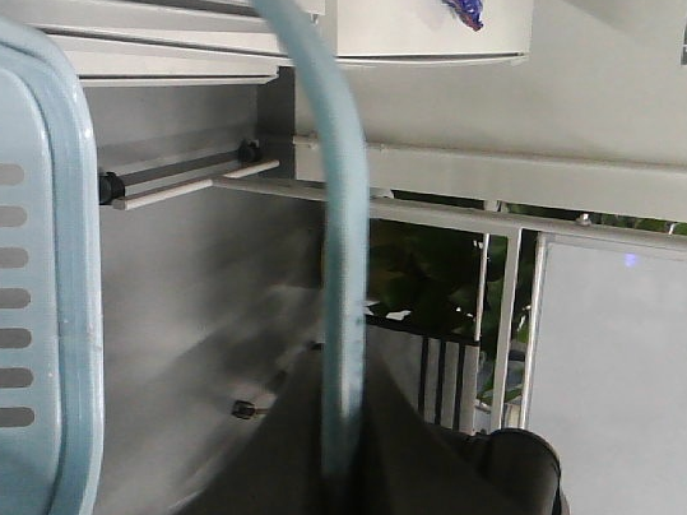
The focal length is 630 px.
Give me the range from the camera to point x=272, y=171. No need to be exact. around 161 cm
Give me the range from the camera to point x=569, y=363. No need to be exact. around 120 cm
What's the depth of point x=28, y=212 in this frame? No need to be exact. around 27 cm
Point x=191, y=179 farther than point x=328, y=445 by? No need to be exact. around 128 cm
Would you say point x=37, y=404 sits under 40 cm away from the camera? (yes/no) yes
